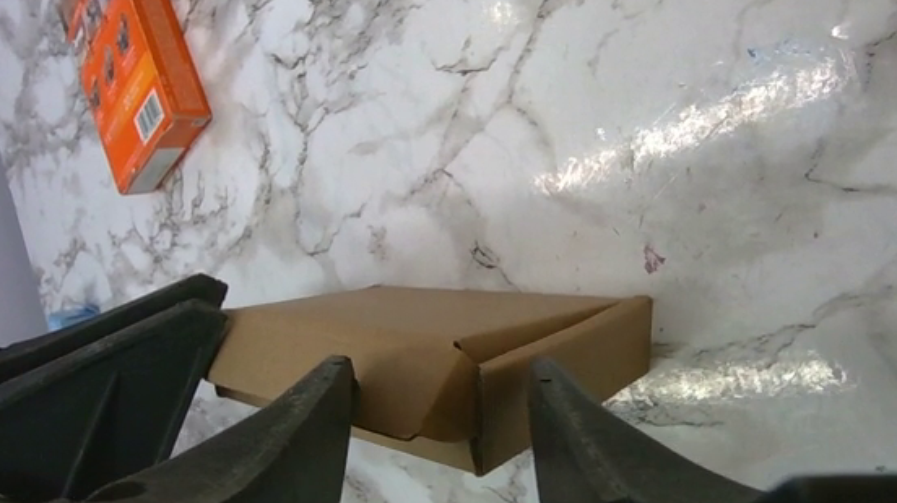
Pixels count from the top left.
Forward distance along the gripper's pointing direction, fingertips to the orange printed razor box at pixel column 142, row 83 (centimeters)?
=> 23.5 cm.
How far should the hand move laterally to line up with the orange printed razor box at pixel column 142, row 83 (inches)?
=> Left 6.9 in.
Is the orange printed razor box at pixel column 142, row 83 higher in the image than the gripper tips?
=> Yes.
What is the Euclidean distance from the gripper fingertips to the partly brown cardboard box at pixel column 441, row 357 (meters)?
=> 0.007 m.
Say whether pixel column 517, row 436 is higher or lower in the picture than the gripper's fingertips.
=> Lower.
